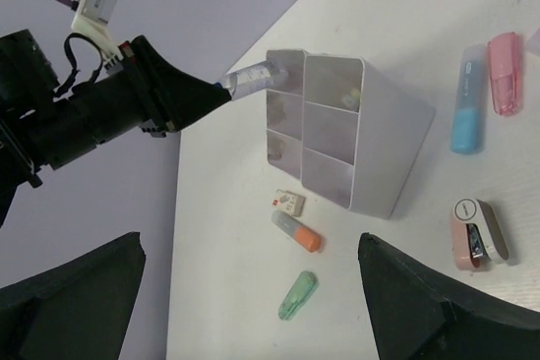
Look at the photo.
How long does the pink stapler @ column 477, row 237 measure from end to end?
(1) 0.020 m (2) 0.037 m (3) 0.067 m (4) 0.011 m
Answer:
3
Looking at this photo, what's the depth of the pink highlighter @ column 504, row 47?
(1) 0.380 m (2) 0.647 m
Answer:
1
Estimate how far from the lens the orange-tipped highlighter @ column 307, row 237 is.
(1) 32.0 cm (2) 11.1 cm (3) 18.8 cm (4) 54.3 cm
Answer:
4
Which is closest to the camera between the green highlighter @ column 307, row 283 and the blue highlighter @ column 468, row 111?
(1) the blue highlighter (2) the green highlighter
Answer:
1
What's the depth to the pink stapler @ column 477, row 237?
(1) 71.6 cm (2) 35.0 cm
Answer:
2
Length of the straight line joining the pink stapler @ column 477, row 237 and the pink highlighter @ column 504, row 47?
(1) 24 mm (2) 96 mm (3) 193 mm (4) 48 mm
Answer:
3
